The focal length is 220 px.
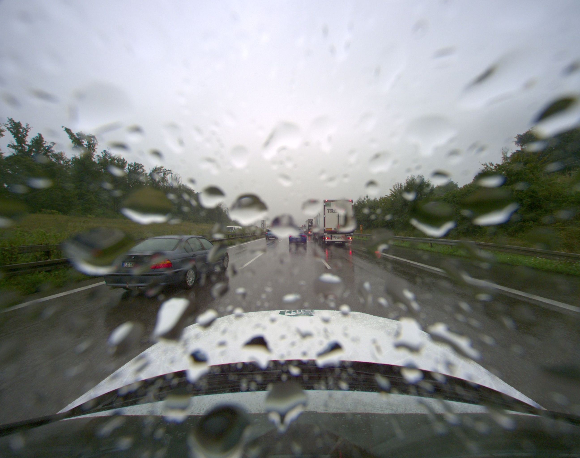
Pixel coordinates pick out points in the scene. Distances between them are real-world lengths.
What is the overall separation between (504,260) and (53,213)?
187 ft

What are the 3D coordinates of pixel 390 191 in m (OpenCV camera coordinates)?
(14.32, -5.26, 32.19)

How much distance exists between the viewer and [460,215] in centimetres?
1628

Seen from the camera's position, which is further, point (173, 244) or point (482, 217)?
point (482, 217)

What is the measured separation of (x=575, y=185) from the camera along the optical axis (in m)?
10.8

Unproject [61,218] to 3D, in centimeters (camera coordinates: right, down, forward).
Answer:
(-3770, -145, 3517)

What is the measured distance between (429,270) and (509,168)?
39.4 ft

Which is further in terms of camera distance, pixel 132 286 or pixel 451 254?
pixel 451 254

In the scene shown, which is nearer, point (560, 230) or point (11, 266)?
point (11, 266)

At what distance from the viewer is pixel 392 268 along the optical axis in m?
8.21

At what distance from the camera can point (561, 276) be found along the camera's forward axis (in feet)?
23.6

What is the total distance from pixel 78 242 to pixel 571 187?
22.2 metres

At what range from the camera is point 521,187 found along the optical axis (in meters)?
13.0

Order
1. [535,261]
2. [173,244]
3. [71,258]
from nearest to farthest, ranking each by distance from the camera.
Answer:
[173,244], [71,258], [535,261]

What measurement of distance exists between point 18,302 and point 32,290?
16.5 inches

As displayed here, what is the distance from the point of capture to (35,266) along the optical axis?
590 cm

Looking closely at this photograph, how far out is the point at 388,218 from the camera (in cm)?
3050

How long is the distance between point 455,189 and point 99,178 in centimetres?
8857

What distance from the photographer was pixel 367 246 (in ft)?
60.5

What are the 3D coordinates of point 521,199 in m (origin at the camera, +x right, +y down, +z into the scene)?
(13.75, -1.71, 13.10)

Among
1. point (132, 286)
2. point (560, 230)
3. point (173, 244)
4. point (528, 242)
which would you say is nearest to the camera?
point (132, 286)

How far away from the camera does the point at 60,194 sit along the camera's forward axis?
43546 mm

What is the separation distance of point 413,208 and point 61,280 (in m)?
26.6
